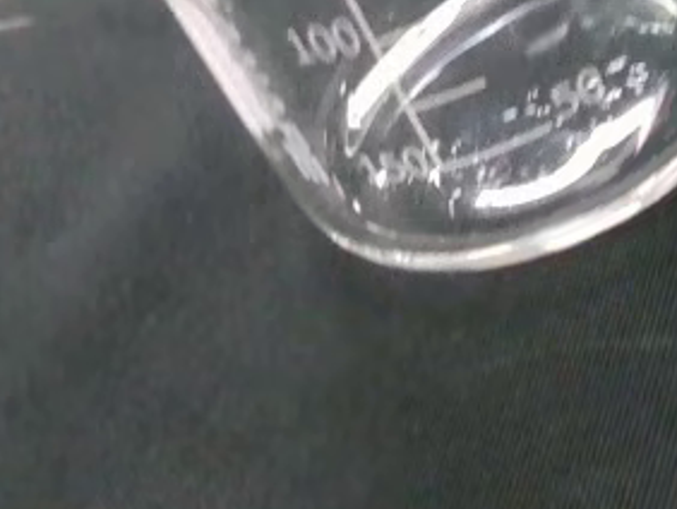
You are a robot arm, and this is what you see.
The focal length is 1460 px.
Query: Tell me the distance between the camera and the point at <138, 142>.
Result: 22.6 centimeters
Query: What is the depth value of the point at <255, 426>?
Result: 17.2 centimeters
Query: How far is it from the point at <574, 411> over to the point at <138, 142>?
Result: 9.8 centimeters
Query: How much distance separates the camera from the point at <649, 18>?
Result: 16.7 centimeters
Query: Check: the point at <452, 418> nearer than 30 centimeters to camera? True or false?
Result: true
Query: the depth at the point at <51, 478>?
Result: 18.1 centimeters
